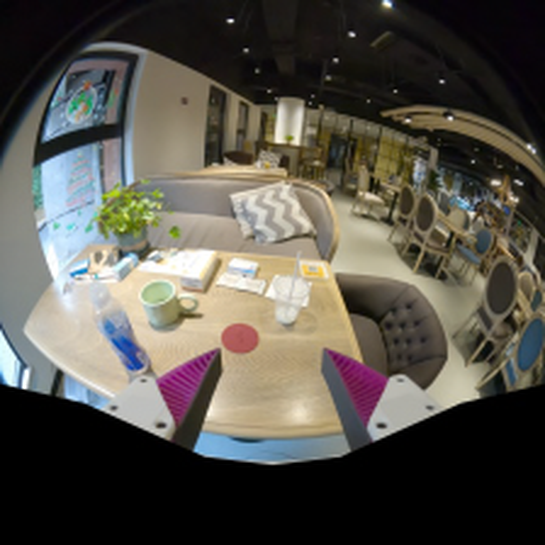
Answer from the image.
- Tell me how wide the zigzag-patterned cushion near column 276, row 215 is.
(A) 336 millimeters (B) 1492 millimeters (C) 708 millimeters
- A
- nearer the camera? the zigzag-patterned cushion near column 276, row 215 or the pale green cup
(A) the pale green cup (B) the zigzag-patterned cushion
- A
